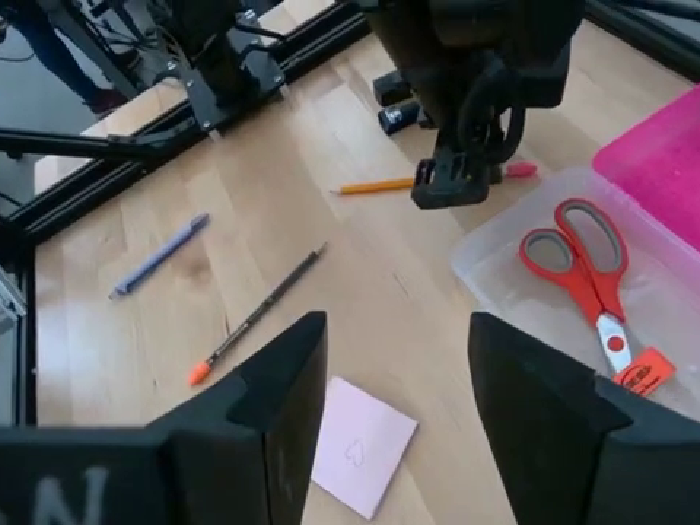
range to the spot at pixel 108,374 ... 48 centimetres
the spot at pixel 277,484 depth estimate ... 7 centimetres
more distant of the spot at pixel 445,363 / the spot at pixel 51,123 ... the spot at pixel 51,123
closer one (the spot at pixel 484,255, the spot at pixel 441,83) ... the spot at pixel 441,83
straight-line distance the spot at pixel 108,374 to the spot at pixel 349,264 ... 28 centimetres
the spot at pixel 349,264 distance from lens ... 45 centimetres
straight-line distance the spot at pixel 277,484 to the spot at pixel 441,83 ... 32 centimetres
